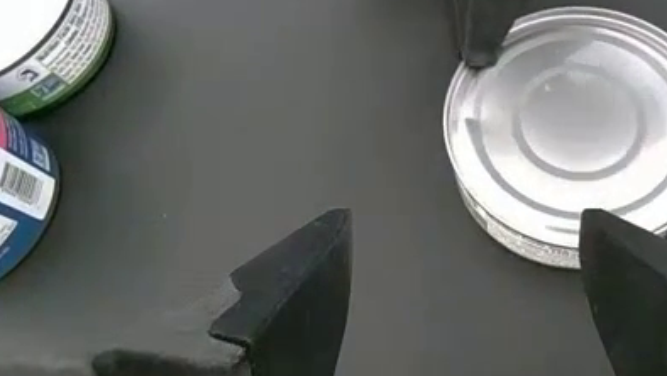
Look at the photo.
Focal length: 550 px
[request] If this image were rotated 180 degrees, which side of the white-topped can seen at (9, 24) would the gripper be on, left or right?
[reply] left
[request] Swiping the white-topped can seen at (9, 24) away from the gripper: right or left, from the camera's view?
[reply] left
